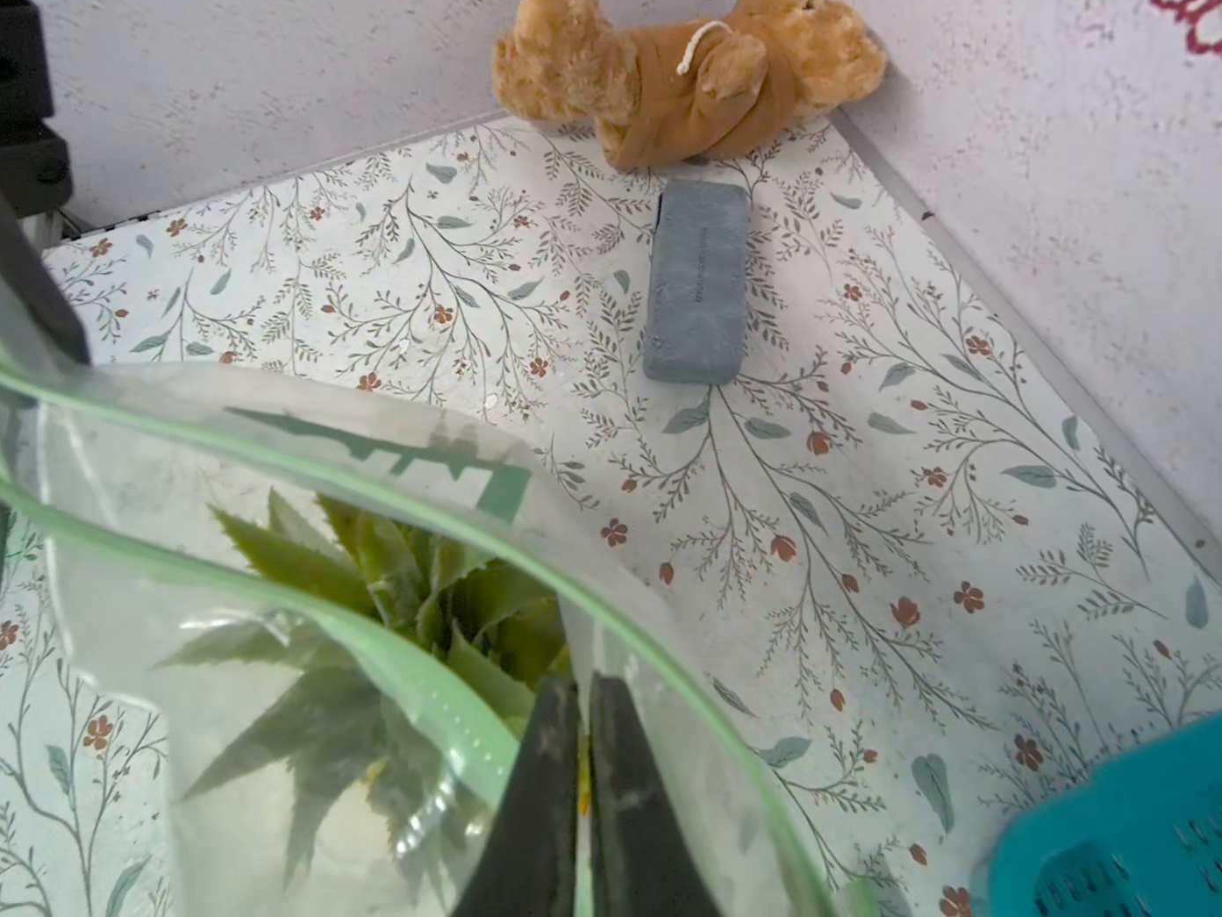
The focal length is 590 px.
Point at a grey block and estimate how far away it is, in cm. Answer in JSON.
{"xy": [698, 268], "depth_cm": 43.5}
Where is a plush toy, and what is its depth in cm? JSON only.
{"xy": [698, 89], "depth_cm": 44.8}
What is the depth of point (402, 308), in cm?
46.7
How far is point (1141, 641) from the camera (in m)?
0.341
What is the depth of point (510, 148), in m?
0.553
